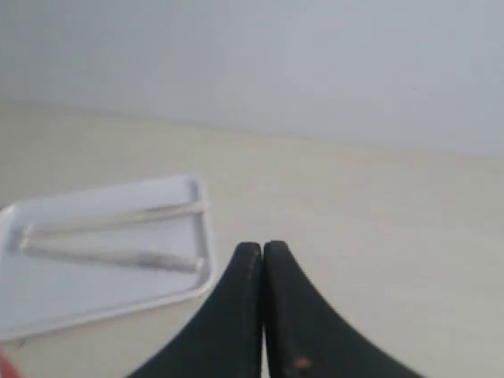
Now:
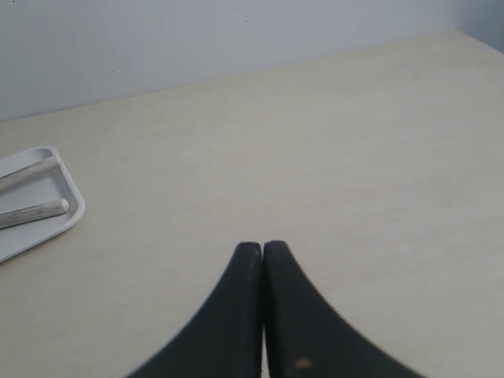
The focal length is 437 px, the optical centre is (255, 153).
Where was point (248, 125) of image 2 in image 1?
[384, 231]
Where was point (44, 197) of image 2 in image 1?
[183, 244]
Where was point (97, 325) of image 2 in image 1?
out of view
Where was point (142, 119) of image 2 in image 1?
[282, 178]
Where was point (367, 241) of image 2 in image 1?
out of view
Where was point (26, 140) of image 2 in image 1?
[176, 162]
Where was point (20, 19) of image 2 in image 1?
[204, 56]
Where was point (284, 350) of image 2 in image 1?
on the gripper
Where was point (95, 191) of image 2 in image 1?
[227, 257]
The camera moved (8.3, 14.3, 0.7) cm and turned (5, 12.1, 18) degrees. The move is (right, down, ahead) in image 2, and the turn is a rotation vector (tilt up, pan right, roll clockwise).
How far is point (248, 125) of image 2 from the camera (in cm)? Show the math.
Same point in image 1: (384, 231)
Lens distortion: small
Corrected for the turn = (384, 231) rotated by (-5, -12.1, -18) degrees = (314, 238)
Parallax in y = 238 - 125 = 113 px
Pixels from centre = 238 - 153 = 85 px
Depth = (focal length × move down - pixels from centre × move ahead) / parallax = (437 × 14.3 - 85 × 0.7) / 113 = (6249.1 - 59.5) / 113 = 6189.6 / 113 = 54.8 cm
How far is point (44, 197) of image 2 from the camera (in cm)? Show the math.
Same point in image 1: (183, 244)
Lens distortion: small
Corrected for the turn = (183, 244) rotated by (-5, -12.1, -18) degrees = (123, 325)
Parallax in y = 325 - 197 = 128 px
Pixels from centre = 325 - 153 = 172 px
Depth = (focal length × move down - pixels from centre × move ahead) / parallax = (437 × 14.3 - 172 × 0.7) / 128 = (6249.1 - 120.4) / 128 = 6128.7 / 128 = 47.9 cm
